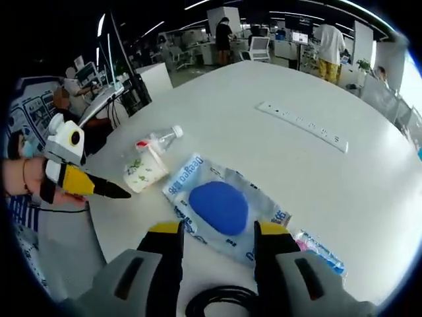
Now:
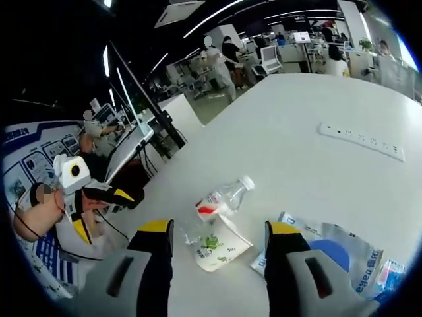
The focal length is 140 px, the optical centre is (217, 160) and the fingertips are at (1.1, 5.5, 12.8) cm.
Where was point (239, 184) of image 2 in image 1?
[171, 131]
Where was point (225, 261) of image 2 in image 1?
[144, 181]
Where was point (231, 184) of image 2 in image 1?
[166, 130]
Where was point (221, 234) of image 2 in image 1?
[145, 159]
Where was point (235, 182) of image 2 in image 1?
[169, 129]
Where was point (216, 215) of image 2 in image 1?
[147, 147]
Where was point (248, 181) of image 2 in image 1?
[178, 130]
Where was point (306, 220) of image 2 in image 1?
[213, 163]
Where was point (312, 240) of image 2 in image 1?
[214, 179]
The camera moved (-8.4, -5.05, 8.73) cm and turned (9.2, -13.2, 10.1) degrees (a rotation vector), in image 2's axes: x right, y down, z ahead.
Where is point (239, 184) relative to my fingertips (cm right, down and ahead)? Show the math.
Same point in image 1: (171, 131)
Lens distortion: too large to triangulate
Depth by eye ≈ 25.4 cm
Right of the camera ≈ 4.1 cm
Down from the camera ≈ 4.5 cm
From the fingertips = (right, down, depth) - fingertips = (4.1, 4.5, 25.4) - (1.1, 5.5, 12.8) = (3.0, -1.0, 12.6) cm
Between the fingers? no
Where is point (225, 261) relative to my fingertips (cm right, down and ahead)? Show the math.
Same point in image 1: (144, 181)
Lens distortion: too large to triangulate
Depth by eye ≈ 16.8 cm
Right of the camera ≈ 1.1 cm
Down from the camera ≈ 15.1 cm
From the fingertips = (right, down, depth) - fingertips = (1.1, 15.1, 16.8) - (1.1, 5.5, 12.8) = (0.0, 9.6, 4.0) cm
Between the fingers? no
